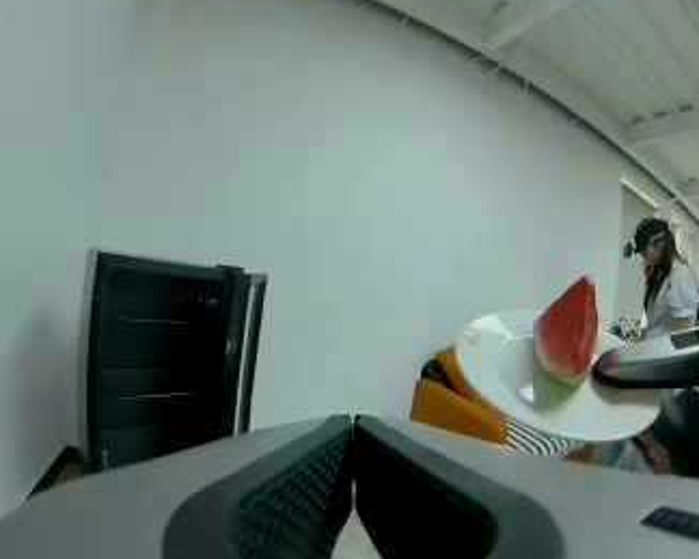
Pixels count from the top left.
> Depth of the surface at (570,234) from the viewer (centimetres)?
That's 246.2 cm.
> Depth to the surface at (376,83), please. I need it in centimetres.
That's 178.7 cm.
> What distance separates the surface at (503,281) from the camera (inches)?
Looks like 86.2 in.
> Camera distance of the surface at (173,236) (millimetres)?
The camera is 1451 mm from the surface at (173,236).
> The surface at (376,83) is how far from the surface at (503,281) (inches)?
roughly 62.3 in
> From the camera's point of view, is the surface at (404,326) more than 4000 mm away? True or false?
false
